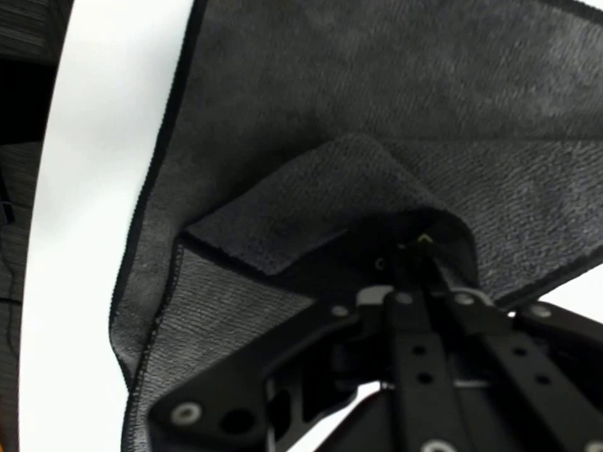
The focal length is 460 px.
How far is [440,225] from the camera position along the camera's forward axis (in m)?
0.180

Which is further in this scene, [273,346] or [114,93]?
[114,93]

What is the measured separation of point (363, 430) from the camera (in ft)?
0.274

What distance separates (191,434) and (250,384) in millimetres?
15

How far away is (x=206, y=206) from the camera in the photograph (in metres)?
0.221

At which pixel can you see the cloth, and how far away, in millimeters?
[293, 88], 202 millimeters

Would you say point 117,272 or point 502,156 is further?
point 117,272

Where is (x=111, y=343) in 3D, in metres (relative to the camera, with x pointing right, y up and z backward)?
(-0.098, -0.061, -0.244)

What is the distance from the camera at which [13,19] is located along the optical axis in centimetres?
97.0

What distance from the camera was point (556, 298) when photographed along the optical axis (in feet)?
0.728

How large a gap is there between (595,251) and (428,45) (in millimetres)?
112

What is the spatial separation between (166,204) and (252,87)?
7.0 centimetres

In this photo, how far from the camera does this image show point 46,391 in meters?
0.269

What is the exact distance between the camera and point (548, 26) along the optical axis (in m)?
0.187

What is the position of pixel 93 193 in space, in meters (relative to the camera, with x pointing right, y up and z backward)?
(-0.103, 0.016, -0.234)

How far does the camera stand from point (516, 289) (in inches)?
7.60

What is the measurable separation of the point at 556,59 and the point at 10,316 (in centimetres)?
132.0
